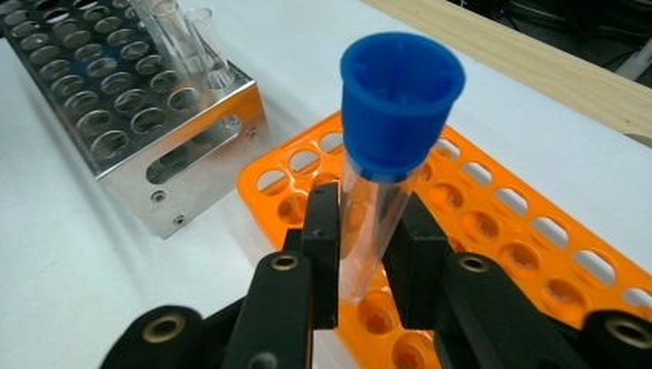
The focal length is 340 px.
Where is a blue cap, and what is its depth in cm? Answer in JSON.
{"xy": [402, 71], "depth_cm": 5.0}
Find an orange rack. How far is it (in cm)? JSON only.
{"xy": [575, 277], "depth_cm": 14.9}
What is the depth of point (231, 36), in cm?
35.8
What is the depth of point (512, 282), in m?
0.063
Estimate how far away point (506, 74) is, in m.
0.325
